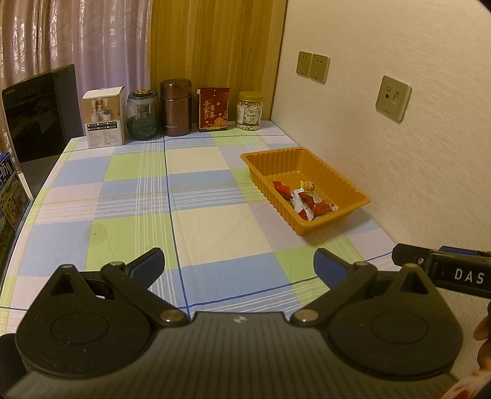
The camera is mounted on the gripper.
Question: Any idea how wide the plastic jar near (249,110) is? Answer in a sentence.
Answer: The physical width of the plastic jar near (249,110) comes out to 9.8 centimeters.

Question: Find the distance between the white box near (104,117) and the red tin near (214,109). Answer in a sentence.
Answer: The 3D distance between the white box near (104,117) and the red tin near (214,109) comes to 38.1 centimeters.

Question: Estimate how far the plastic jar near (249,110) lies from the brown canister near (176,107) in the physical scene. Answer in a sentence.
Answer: The Euclidean distance from the brown canister near (176,107) to the plastic jar near (249,110) measures 26.6 centimeters.

